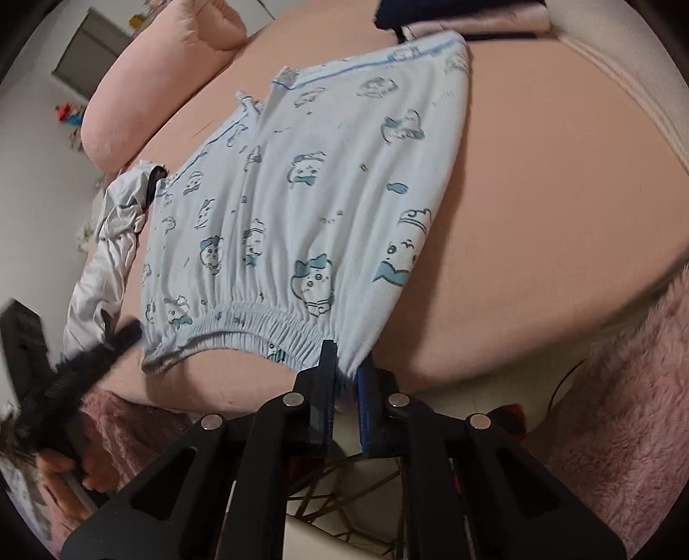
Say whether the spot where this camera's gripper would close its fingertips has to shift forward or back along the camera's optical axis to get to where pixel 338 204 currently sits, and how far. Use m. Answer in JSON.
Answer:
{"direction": "forward", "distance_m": 0.035}

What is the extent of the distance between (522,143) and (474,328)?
5.00 inches

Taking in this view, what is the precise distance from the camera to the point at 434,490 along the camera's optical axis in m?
0.045

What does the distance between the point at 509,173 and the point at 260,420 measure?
175 millimetres

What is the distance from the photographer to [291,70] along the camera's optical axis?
296 millimetres

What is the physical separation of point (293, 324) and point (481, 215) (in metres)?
0.125

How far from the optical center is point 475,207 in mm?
133

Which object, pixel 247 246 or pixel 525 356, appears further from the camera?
pixel 247 246

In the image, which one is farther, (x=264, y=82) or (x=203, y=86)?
(x=203, y=86)

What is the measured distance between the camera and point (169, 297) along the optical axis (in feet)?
0.744

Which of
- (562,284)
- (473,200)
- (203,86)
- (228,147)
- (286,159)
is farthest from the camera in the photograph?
(203,86)

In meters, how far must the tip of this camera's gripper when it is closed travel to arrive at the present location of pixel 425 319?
0.044

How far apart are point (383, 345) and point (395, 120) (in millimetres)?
157

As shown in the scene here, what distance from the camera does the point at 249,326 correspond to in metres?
0.167

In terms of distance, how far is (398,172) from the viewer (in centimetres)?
15.2

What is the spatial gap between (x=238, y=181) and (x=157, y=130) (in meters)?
0.853

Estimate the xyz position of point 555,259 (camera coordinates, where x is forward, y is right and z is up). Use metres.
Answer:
(0.105, 0.109, 0.013)

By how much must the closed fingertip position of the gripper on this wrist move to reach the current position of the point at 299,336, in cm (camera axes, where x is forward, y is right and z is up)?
(1.9, -2.6, 0.8)

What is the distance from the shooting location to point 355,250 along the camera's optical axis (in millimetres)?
147

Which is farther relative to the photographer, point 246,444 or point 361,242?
point 361,242

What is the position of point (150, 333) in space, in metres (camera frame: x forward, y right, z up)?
(0.227, -0.208, -0.051)

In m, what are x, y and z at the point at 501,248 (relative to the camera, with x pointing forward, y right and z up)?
(0.121, 0.082, 0.019)

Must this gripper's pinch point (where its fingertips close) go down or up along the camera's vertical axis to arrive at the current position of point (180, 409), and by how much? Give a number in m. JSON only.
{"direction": "down", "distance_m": 0.081}

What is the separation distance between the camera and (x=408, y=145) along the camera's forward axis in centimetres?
15.5

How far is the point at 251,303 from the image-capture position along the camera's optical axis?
174 mm

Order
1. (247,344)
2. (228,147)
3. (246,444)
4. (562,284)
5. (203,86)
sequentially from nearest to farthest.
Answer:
1. (246,444)
2. (562,284)
3. (247,344)
4. (228,147)
5. (203,86)

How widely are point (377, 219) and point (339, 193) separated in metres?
0.038
